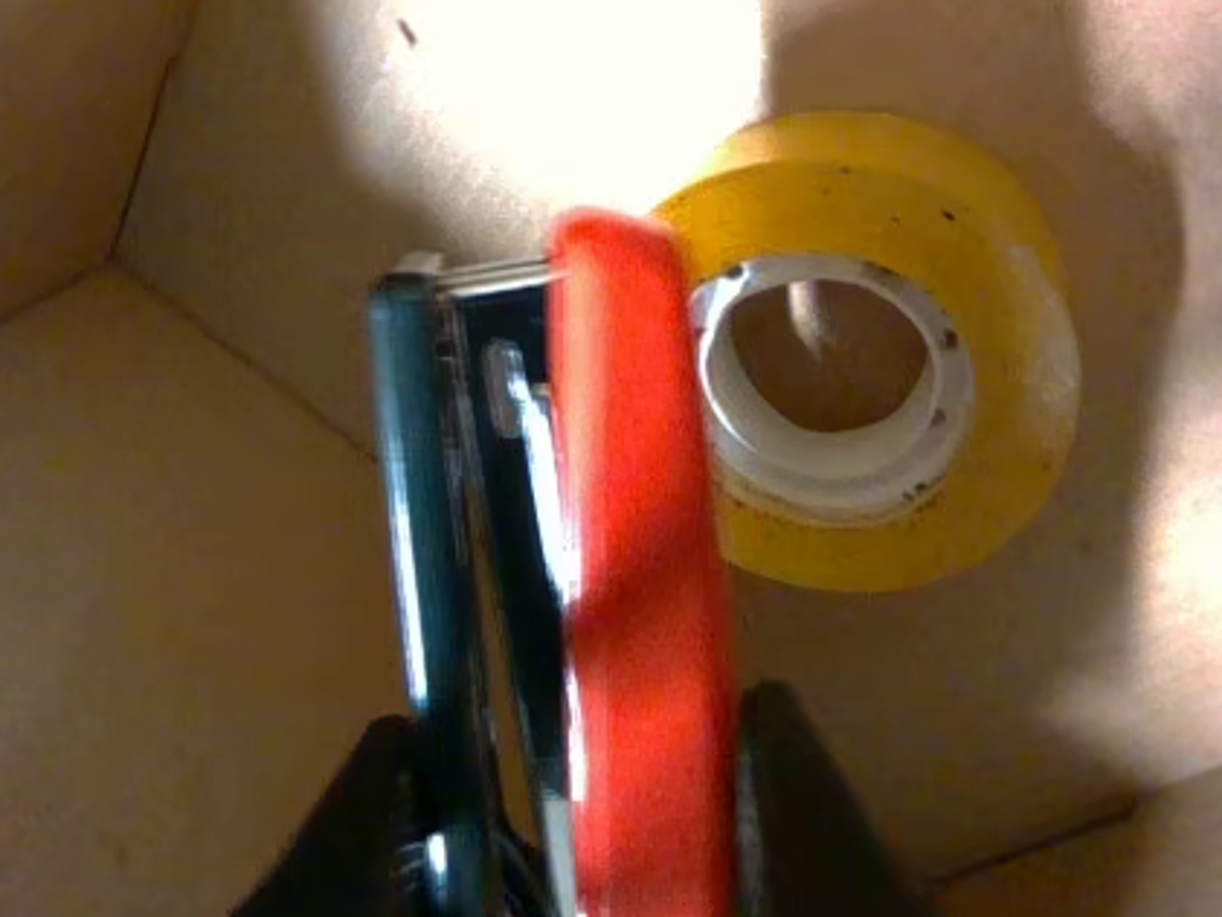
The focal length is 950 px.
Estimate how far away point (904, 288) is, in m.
0.099
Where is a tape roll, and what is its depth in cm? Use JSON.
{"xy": [843, 195], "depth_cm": 9.5}
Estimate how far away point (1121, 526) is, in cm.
12.0
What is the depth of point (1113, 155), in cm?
9.8
